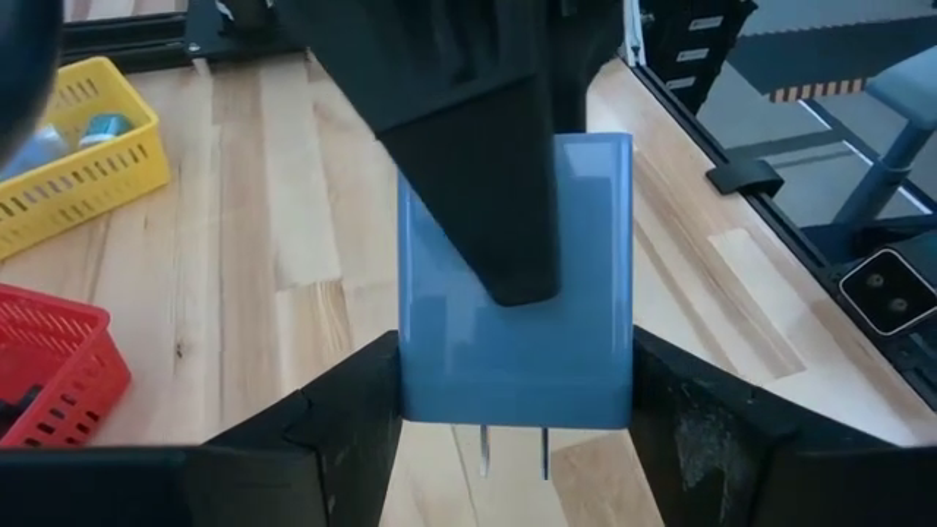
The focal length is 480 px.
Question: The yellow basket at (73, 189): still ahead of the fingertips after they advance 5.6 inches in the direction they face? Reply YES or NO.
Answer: YES.

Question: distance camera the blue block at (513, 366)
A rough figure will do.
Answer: 4 inches.

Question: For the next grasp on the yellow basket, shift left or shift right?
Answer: Left.

